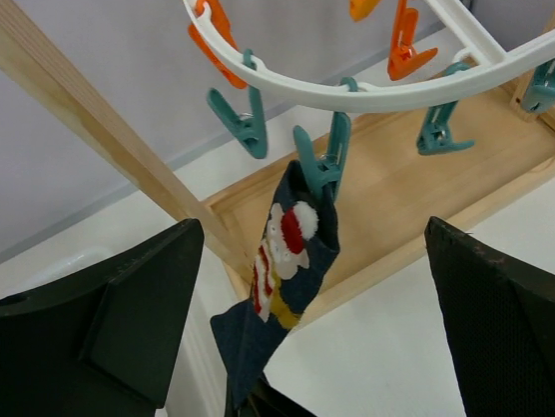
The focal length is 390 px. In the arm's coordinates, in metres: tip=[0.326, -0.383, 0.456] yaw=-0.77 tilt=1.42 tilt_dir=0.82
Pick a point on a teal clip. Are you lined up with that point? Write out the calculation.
Teal clip: pixel (436, 137)
Where the gripper would land if lowered straight down: (361, 359)
Error right in the image ≈ 0.065 m
Error up in the image ≈ 0.077 m
Image right, in the arm's axes = (cos(yaw), sin(yaw)) = (cos(-0.77), sin(-0.77)) = (0.718, -0.696)
Image up, in the arm's axes = (-sin(yaw), cos(yaw)) = (0.696, 0.718)
Move = error right × image right + error up × image up = 0.065 × (0.718, -0.696) + 0.077 × (0.696, 0.718) = (0.100, 0.010) m
Target = tip + move = (0.326, -0.383) + (0.100, 0.010) = (0.426, -0.373) m
Length of the move = √(0.100² + 0.010²) = 0.100 m
Lined up (within 0.02 m)? 0.100 ≥ 0.02, so no
